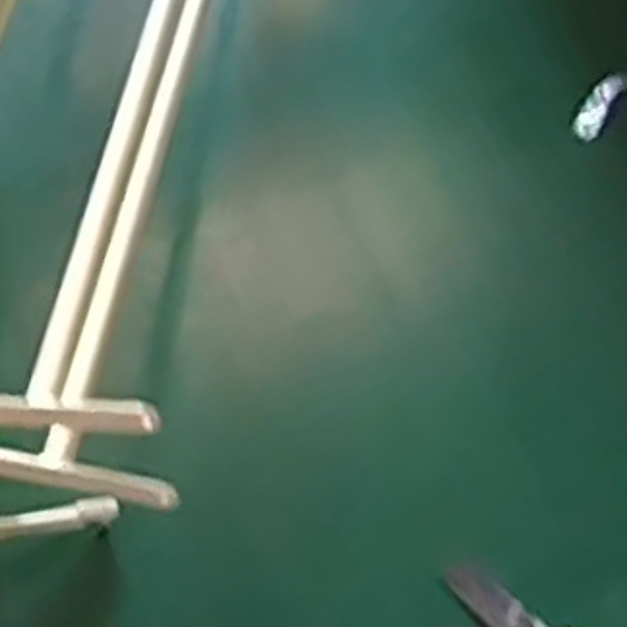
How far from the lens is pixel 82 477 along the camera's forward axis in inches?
20.27

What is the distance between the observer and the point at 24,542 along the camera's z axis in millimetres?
602

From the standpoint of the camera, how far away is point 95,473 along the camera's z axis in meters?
0.515

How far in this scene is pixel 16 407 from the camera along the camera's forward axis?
0.474 metres

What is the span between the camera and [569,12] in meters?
0.914
